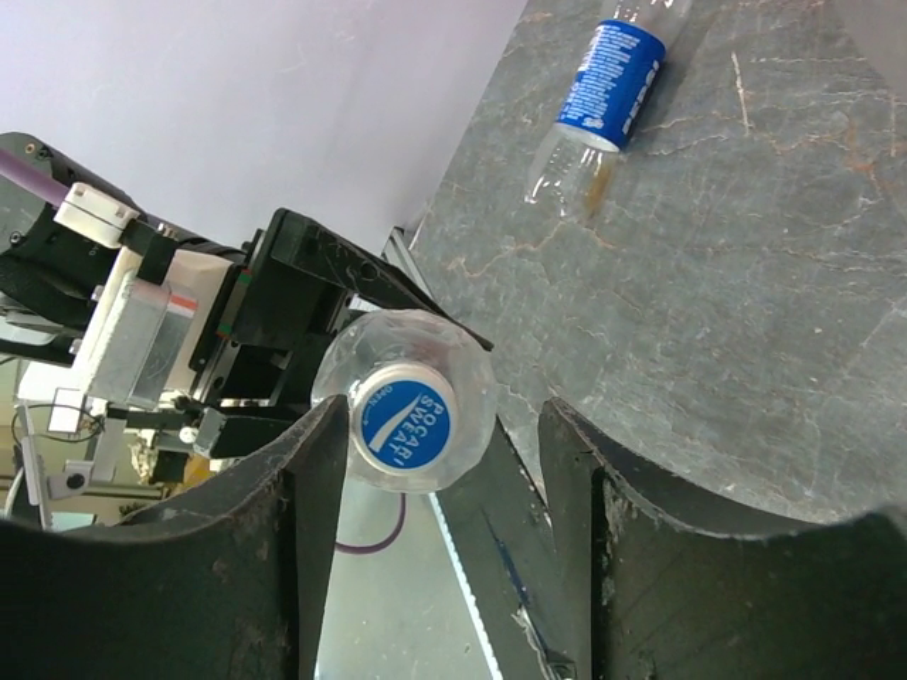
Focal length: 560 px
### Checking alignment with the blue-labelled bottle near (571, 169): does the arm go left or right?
Right.

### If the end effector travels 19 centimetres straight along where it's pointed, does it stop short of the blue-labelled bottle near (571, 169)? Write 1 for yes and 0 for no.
1

